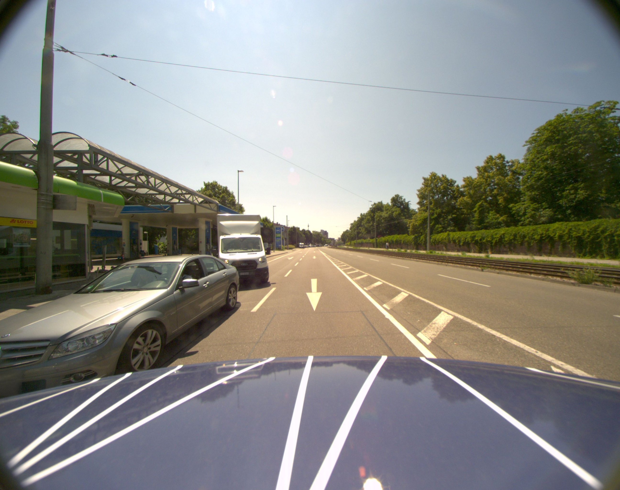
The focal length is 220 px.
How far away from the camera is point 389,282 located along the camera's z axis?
916 centimetres

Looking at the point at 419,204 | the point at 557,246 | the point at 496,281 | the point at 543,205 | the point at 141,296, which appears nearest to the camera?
the point at 141,296

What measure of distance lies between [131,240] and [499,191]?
5101 centimetres

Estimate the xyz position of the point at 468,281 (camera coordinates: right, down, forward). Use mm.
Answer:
(6848, 1460, 9483)

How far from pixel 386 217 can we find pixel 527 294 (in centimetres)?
6238

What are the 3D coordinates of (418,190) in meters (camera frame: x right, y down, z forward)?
(22.20, -11.85, 45.11)

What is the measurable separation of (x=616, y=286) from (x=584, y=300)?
3275mm

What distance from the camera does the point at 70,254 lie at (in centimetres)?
1274

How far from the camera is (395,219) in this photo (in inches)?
2589

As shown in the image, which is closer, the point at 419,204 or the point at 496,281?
the point at 496,281

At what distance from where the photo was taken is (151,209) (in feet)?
68.4

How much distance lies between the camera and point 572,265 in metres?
13.7

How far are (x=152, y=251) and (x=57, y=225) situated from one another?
134 feet

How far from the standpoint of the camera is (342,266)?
1580 centimetres

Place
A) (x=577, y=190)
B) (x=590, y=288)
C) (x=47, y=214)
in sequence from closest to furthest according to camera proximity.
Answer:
(x=47, y=214) < (x=590, y=288) < (x=577, y=190)

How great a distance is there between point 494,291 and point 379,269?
671 centimetres

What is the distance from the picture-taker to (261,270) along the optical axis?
8.55 metres

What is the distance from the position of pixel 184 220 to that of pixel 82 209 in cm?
1801

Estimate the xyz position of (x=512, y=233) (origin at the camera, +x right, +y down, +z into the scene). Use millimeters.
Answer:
(21207, -1429, 22975)

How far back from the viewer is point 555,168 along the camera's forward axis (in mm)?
20648

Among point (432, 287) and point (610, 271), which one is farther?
point (610, 271)

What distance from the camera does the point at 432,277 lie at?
408 inches

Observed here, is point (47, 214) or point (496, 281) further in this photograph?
point (496, 281)
